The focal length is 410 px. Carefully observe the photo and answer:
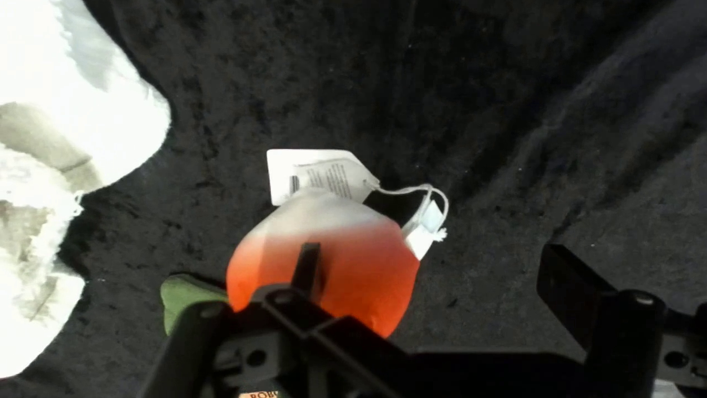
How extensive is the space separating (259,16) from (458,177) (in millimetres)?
117

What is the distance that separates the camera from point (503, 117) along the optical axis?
188 mm

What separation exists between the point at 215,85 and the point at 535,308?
0.22 m

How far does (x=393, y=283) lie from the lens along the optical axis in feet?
0.55

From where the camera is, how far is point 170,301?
9.32 inches

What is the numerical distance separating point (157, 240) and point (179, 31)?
0.367 ft

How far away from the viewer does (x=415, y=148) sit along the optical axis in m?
0.20

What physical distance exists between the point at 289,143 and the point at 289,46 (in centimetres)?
4.4

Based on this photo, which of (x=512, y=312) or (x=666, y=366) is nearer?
(x=666, y=366)

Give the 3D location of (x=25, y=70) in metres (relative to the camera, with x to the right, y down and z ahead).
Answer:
(-0.118, -0.046, 0.147)

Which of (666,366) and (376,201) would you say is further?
(376,201)

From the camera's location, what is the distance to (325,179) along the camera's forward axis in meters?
0.20

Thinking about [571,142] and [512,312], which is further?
[512,312]

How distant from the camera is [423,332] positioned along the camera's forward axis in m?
0.26

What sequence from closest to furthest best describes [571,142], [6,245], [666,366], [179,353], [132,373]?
[179,353], [666,366], [6,245], [571,142], [132,373]

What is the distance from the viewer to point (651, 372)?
0.08m

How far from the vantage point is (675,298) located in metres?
0.24

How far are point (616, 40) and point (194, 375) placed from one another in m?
0.20

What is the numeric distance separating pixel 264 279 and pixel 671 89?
0.640 feet

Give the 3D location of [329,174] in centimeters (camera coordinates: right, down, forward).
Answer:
(-1.2, -1.2, 20.3)

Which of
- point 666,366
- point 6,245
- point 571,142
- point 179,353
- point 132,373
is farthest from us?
point 132,373

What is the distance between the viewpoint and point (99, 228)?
21.9 cm

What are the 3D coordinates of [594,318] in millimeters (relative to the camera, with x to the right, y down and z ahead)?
(72, 36, 122)
